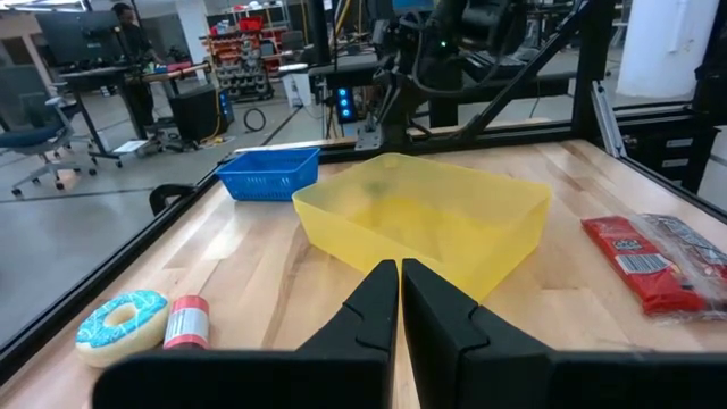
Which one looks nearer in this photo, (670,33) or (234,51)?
(670,33)

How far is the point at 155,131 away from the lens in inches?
153.46

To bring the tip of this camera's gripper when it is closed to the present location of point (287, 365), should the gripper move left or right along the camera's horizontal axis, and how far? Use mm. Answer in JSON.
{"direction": "left", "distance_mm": 17}

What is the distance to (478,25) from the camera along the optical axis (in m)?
0.458

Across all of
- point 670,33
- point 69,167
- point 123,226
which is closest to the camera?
point 123,226

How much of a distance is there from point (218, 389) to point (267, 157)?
68.4cm

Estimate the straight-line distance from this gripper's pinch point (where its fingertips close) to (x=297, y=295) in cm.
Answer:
29.9

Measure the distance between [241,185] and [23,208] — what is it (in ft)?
11.393

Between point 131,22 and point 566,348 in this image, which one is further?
point 131,22

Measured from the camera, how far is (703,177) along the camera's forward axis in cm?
71.9

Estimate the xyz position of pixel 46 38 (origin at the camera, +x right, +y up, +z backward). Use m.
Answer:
(-2.735, 1.446, -3.109)

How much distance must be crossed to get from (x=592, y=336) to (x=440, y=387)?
29.1 centimetres

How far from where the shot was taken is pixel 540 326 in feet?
1.023

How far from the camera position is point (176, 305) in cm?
34.1

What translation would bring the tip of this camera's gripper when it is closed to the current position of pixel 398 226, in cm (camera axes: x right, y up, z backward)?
(3.2, -0.6, -38.2)

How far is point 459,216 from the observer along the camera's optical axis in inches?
19.41

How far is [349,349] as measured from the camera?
0.188ft

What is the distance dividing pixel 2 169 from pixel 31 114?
116.5 cm

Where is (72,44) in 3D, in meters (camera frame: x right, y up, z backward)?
(-2.619, 1.447, -3.236)

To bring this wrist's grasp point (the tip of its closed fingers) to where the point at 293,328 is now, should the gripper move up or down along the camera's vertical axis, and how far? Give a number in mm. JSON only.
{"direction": "down", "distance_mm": 94}

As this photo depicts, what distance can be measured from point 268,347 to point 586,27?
0.723 meters

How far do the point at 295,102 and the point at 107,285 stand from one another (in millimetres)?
4315

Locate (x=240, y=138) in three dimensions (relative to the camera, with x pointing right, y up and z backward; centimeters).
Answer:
(-129.4, 71.2, -376.1)

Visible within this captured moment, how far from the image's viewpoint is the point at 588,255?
0.389m

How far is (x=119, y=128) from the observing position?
4.164 metres

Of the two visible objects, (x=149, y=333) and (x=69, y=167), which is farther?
(x=69, y=167)

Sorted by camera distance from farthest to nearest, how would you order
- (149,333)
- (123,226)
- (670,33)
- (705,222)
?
(670,33)
(123,226)
(705,222)
(149,333)
